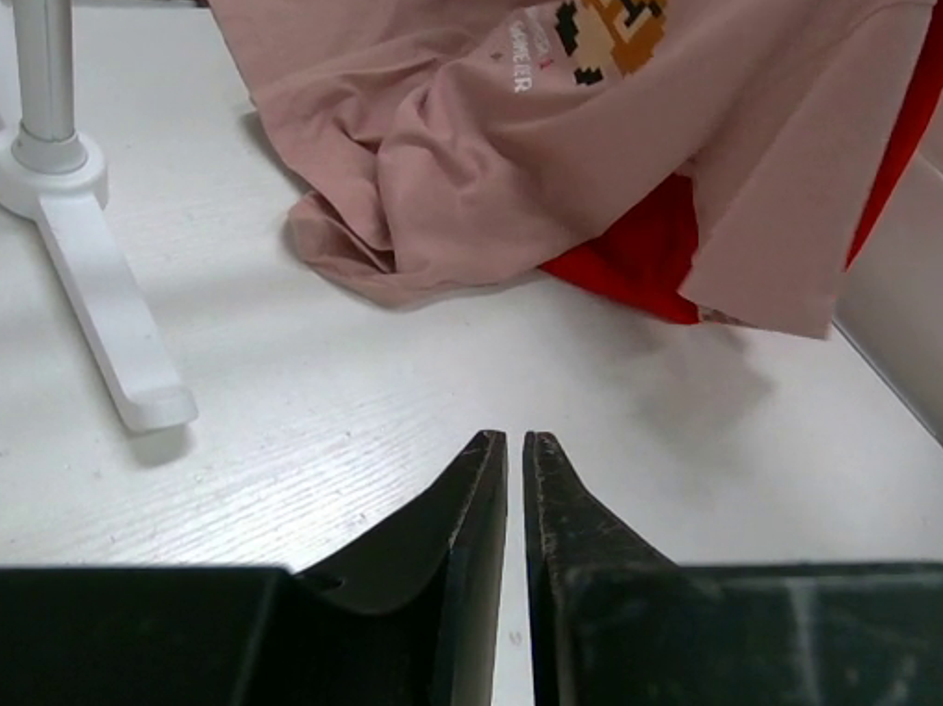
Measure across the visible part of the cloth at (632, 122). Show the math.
Actual size ≈ 41.3 cm
Edge pixels: (264, 122), (893, 122)
Size in pixels = 893 - 264 = 629 px
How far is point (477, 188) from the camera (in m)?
0.539
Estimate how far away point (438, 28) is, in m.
0.656
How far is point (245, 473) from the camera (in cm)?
37.9
